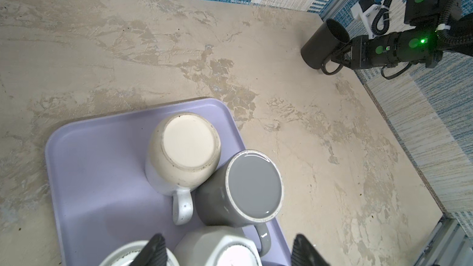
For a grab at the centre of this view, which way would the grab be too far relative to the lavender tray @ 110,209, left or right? Right.
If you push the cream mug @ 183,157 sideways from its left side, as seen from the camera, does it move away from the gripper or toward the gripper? Toward the gripper.
